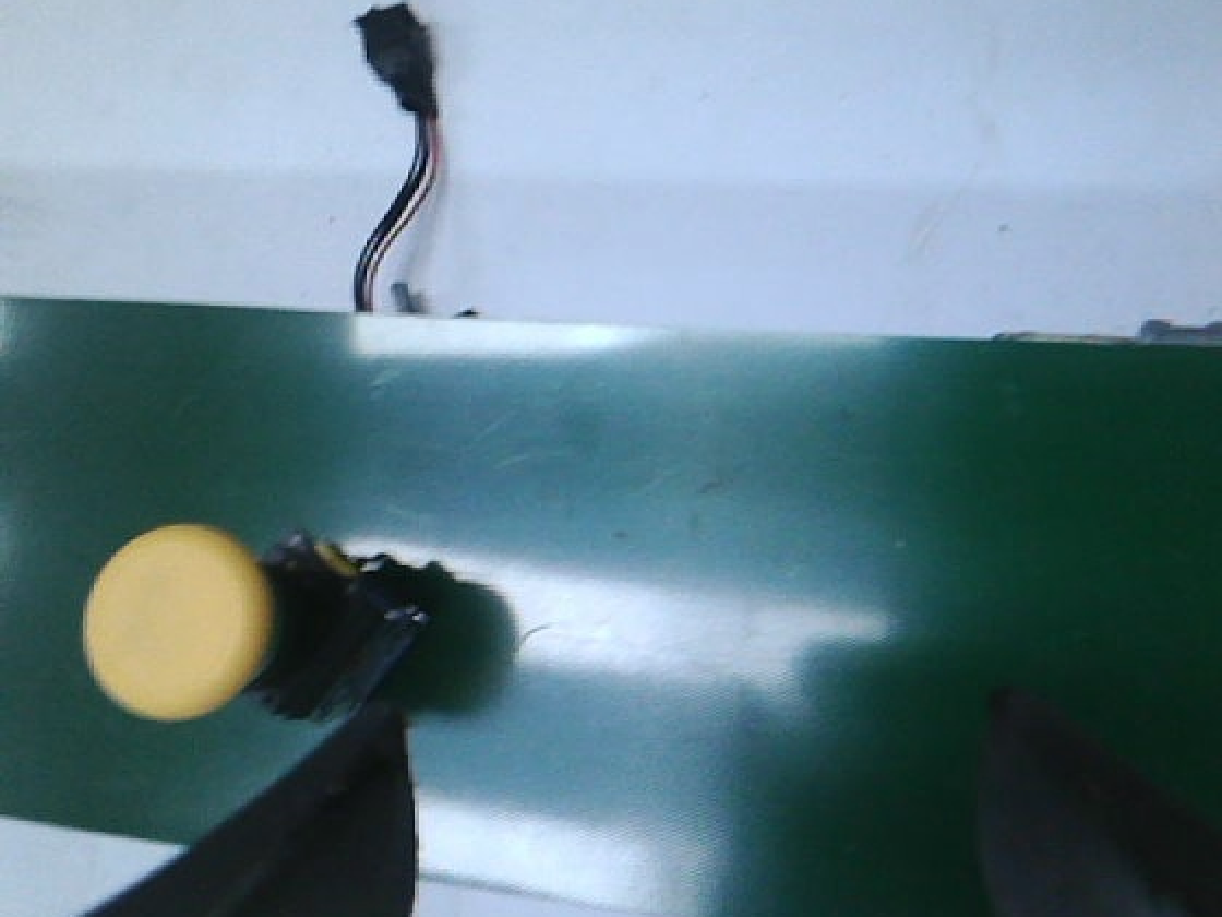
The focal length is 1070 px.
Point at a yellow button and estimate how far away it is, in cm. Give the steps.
Position in the image: (182, 608)
Edges: (108, 693), (248, 552)
Apparent size = √((248 − 108)² + (693 − 552)²) = 199 px
True size ≈ 3.2 cm
Depth = focal length × true size / apparent size = 1070 × 3.2 / 199 = 17.2 cm
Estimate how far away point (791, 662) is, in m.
0.258
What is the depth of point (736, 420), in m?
0.269
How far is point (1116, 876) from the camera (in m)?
0.084
